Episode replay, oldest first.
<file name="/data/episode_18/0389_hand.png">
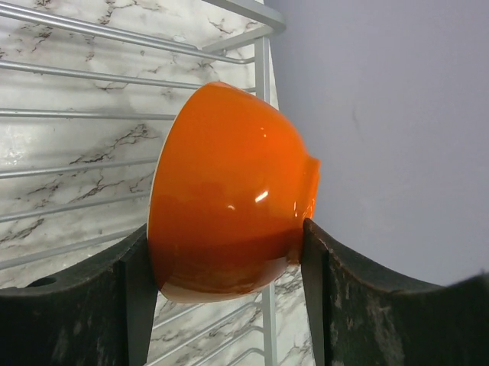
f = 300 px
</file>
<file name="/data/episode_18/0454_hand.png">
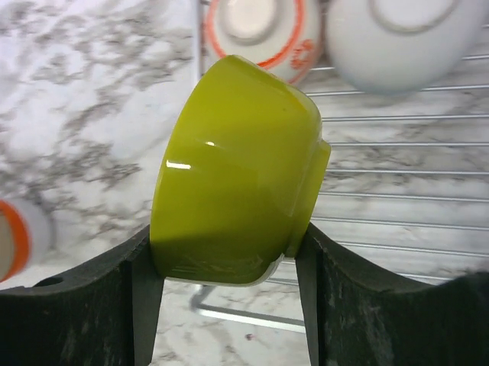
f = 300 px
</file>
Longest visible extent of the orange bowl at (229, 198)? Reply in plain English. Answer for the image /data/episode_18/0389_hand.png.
Roughly 9.4 cm.

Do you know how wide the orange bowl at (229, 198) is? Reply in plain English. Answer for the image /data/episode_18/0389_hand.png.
Roughly 6.3 cm.

